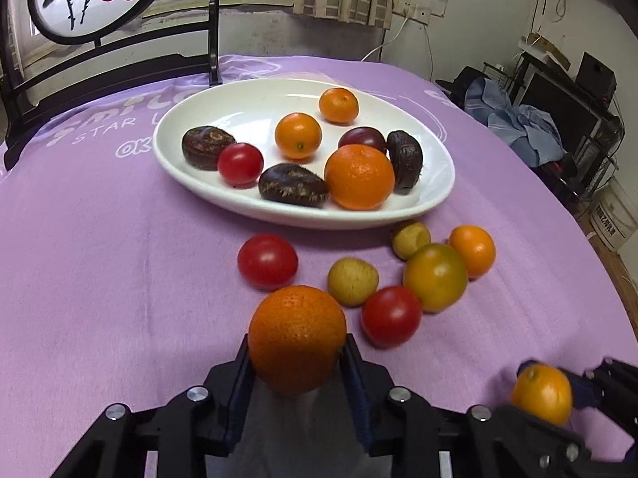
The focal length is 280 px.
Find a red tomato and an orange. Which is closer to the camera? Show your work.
Red tomato: pixel (392, 312), depth: about 12.1 cm
Orange: pixel (297, 328), depth: about 9.4 cm
Depths: 9.4 < 12.1
Closer to the camera: orange
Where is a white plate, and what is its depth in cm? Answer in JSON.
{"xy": [247, 109], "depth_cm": 25.5}
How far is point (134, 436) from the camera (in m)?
0.061
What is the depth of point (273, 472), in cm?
9.7
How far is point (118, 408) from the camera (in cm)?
6.5
